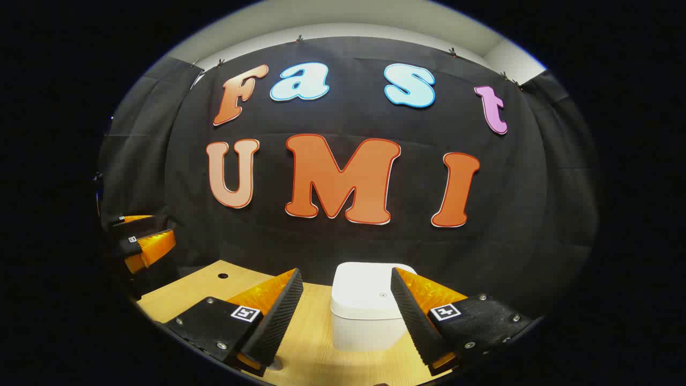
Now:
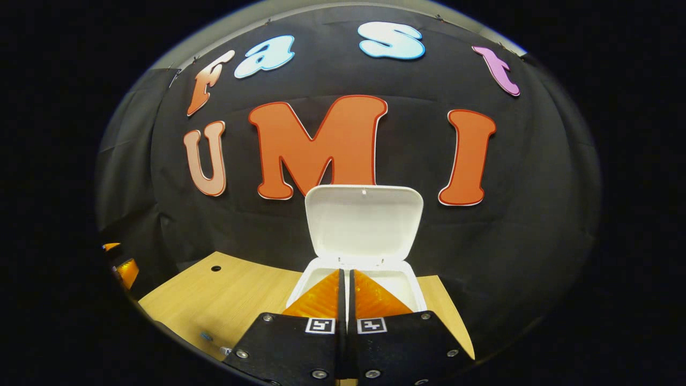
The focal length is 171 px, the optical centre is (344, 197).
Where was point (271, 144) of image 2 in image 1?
[305, 170]
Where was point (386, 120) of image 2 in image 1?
[399, 161]
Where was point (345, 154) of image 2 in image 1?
[365, 186]
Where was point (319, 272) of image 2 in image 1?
[345, 275]
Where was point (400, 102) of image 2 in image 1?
[410, 147]
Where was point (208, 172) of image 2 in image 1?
[232, 185]
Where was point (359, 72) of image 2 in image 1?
[382, 117]
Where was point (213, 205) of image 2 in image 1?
[229, 216]
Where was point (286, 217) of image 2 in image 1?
[304, 233]
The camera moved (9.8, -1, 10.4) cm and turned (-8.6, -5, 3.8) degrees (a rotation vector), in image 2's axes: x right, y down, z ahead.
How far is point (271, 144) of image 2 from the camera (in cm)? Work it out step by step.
Same point in image 1: (305, 170)
Lens distortion: too large to triangulate
Depth ~ 39.0 cm
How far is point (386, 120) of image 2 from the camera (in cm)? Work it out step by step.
Same point in image 1: (399, 161)
Lens distortion: too large to triangulate
Depth ~ 33.9 cm
